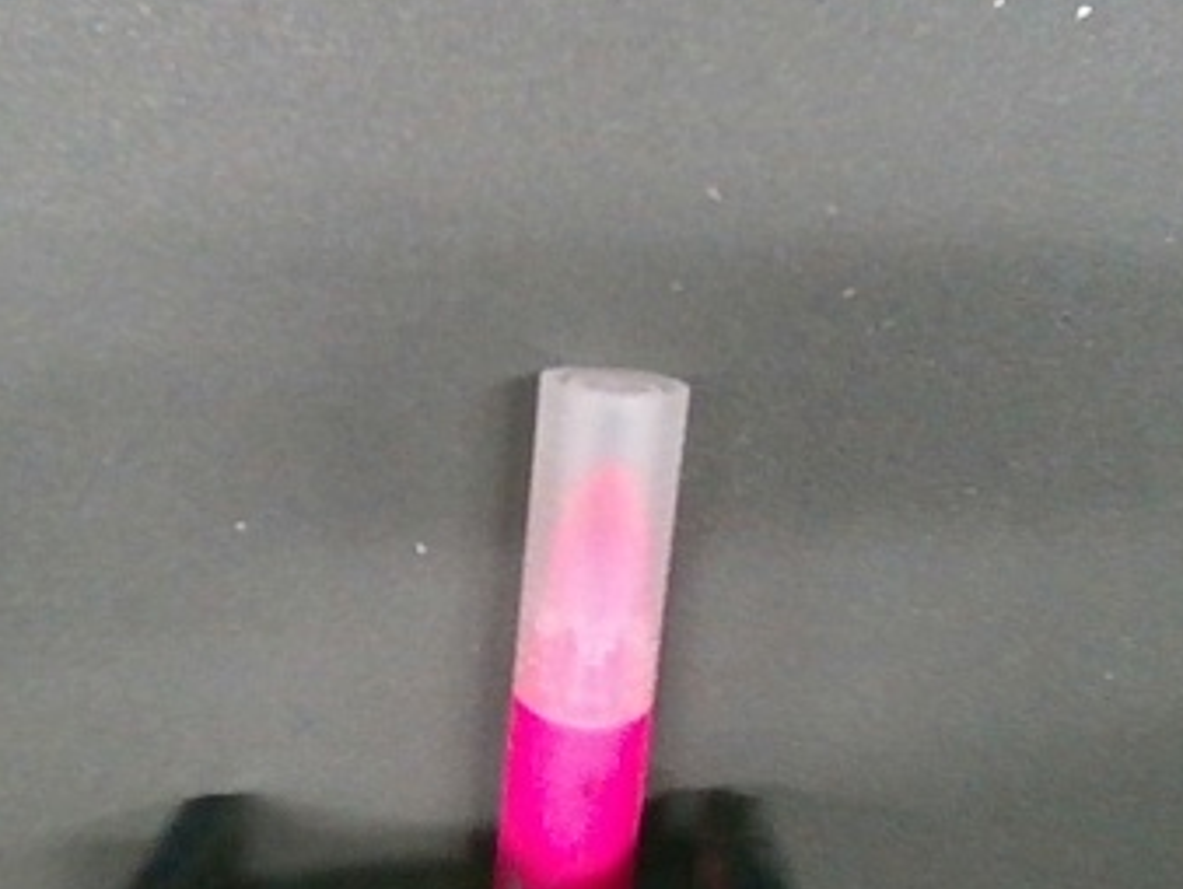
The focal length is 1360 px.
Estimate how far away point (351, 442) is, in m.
0.143
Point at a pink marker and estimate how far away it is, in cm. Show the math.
Location: (607, 425)
Opposite edges: (502, 799), (637, 814)
Span in pixels = sqrt((637 - 502)**2 + (814 - 799)**2) = 136 px
Real span ~ 1.5 cm
Depth = focal length * real span / span in pixels = 1360 * 1.5 / 136 = 15.0 cm
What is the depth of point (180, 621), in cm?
14.7
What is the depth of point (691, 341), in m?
0.142
